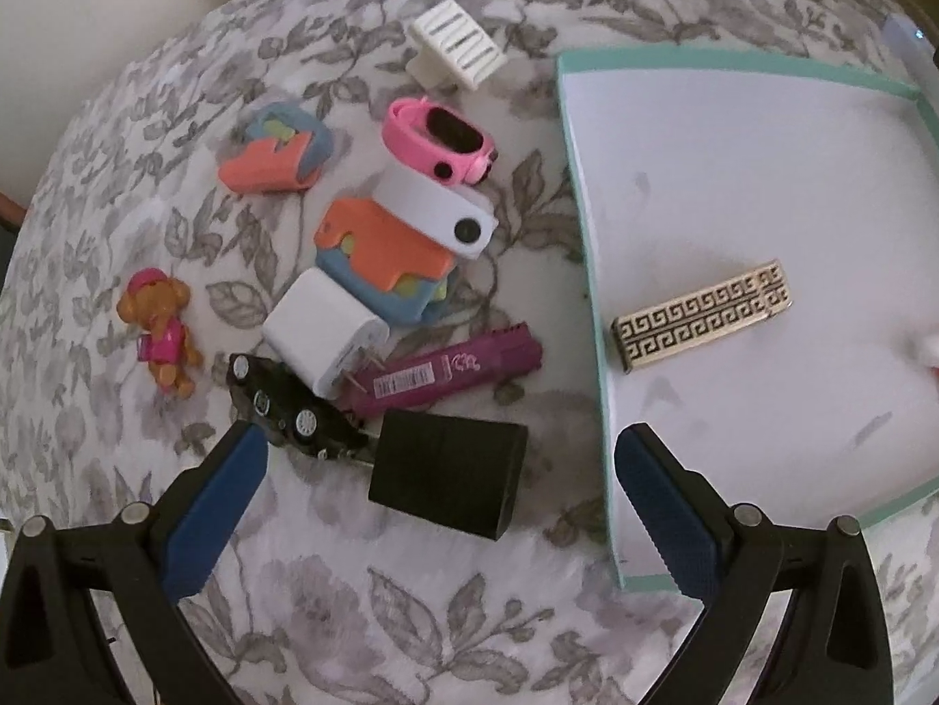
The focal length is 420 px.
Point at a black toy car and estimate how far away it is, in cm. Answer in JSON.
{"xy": [287, 410], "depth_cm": 15.7}
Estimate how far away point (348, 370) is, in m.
0.178
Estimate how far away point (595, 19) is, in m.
0.218
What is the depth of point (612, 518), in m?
0.134
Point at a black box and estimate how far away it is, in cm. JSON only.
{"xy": [446, 475], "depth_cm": 13.8}
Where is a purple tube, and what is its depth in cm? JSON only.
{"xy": [444, 377], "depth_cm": 16.6}
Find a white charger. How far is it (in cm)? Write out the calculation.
Position in the image: (324, 332)
Opposite edges: (289, 366), (354, 297)
Apparent size = √((354 − 289)² + (366 − 297)²) = 95 px
Actual size ≈ 4.1 cm
Distance from the camera = focal length × actual size ÷ apparent size = 420 × 4.1 ÷ 95 = 18.1 cm
